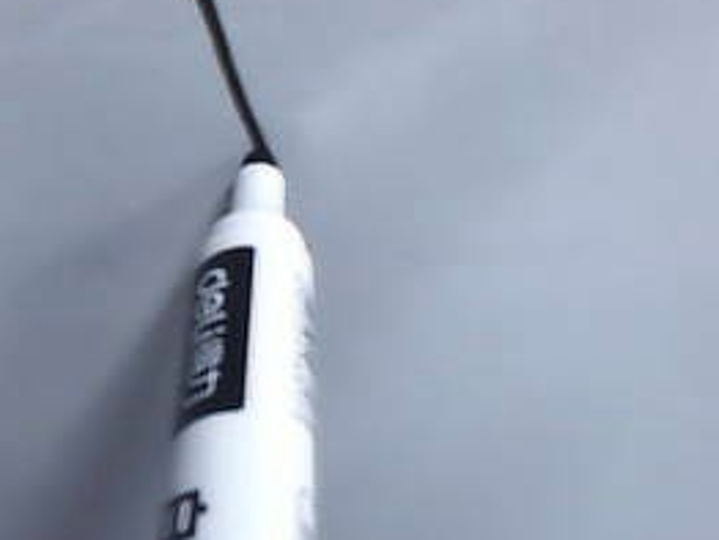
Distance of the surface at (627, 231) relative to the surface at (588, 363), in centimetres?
2.1 centimetres
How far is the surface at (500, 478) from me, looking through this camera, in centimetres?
19.0 centimetres
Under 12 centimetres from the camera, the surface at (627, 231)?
No
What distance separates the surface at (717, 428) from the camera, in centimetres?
18.6 centimetres
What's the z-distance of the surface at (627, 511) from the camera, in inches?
7.5 inches
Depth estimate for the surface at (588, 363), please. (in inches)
7.2 inches
